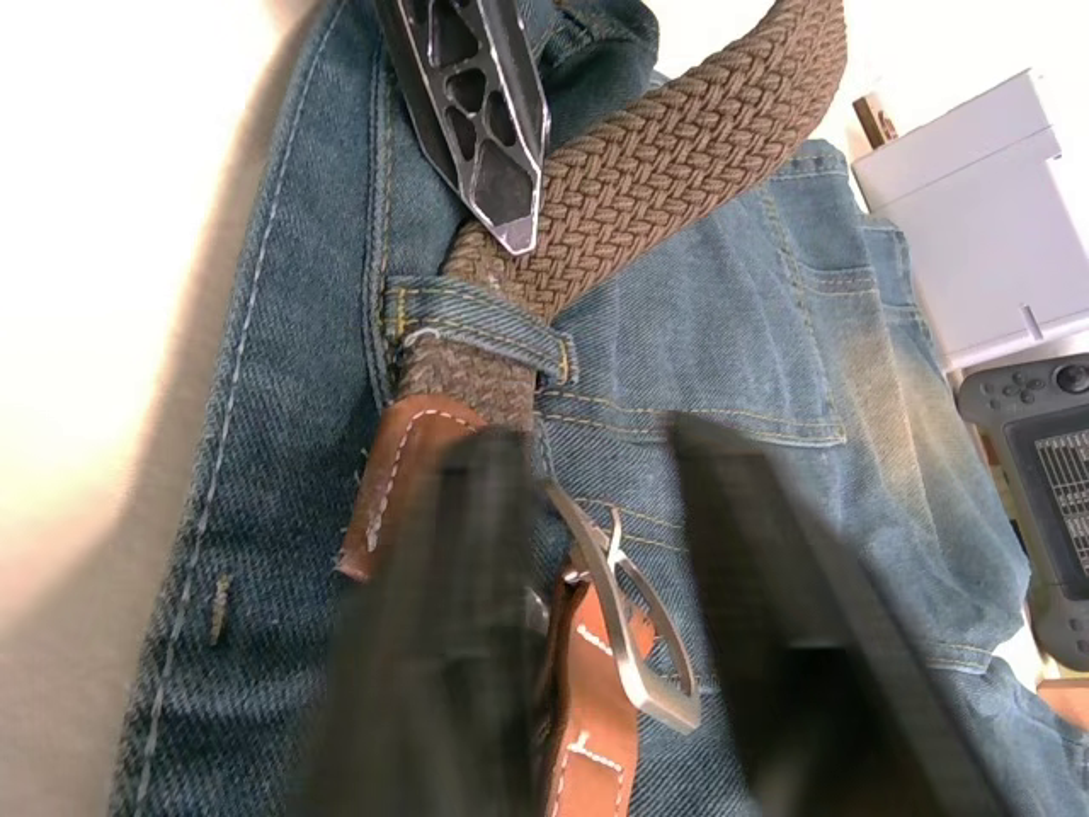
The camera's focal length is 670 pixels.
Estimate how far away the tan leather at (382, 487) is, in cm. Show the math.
Real size ≈ 2.8 cm
Edge pixels: (344, 540), (448, 399)
Size in pixels = sqrt((448 - 344)^2 + (540 - 399)^2) = 175 px
Depth = focal length * real size / size in pixels = 670 * 2.8 / 175 = 10.7 cm
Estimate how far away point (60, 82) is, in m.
0.104
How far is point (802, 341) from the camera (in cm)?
29.7
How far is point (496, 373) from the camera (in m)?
0.130
